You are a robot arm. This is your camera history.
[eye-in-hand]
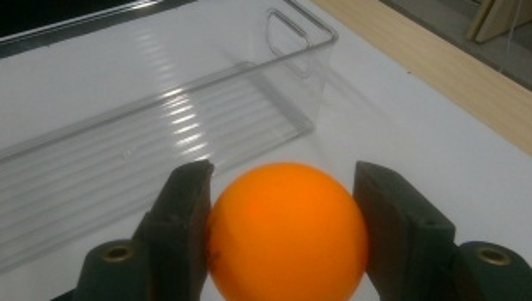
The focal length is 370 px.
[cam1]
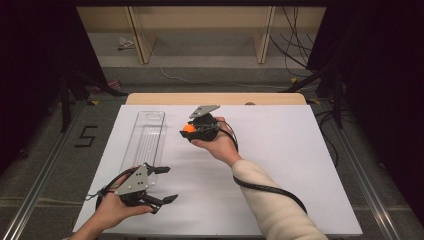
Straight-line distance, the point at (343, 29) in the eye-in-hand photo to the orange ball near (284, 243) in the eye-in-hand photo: 323 mm.
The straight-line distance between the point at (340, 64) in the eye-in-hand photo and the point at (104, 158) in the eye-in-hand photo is 204 mm.
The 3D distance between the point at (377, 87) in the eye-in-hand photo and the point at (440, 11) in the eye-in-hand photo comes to 1703 mm.
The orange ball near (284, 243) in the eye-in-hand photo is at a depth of 71 mm.
